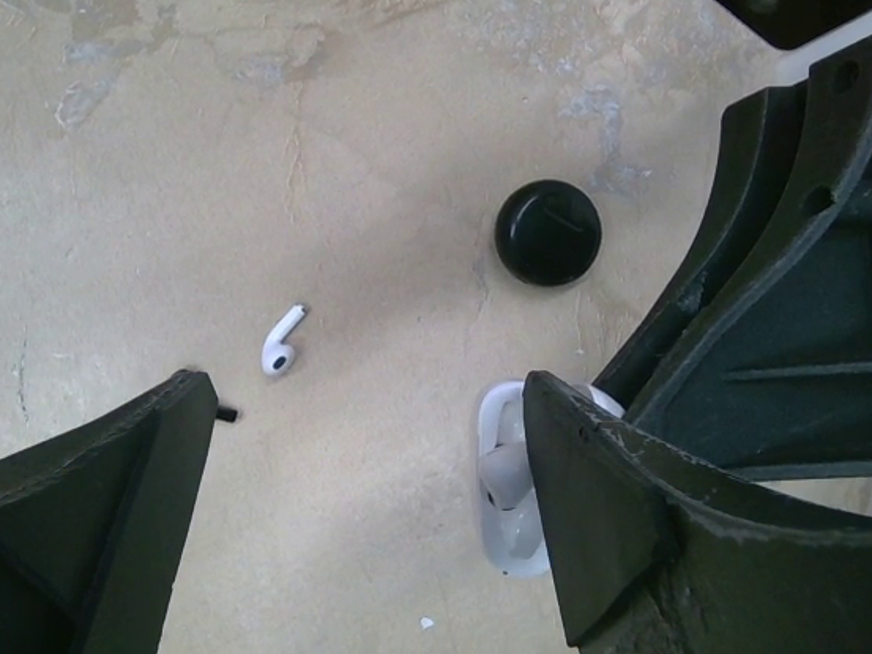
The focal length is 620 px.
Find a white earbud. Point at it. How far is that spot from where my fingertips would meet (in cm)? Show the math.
Where the fingertips would meet: at (363, 386), depth ≈ 14.8 cm
White earbud: at (279, 355), depth ≈ 25.8 cm
Forward = object depth - fingertip depth = 25.8 - 14.8 = 11.0 cm
Right of the fingertips ≈ -4.1 cm
Down from the fingertips ≈ 0.6 cm
Straight-line distance = √(forward² + right² + down²) = √(11.0² + (-4.1)² + 0.6²) = 11.8 cm
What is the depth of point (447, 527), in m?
0.28
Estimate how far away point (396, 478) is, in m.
0.28
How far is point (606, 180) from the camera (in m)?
0.30
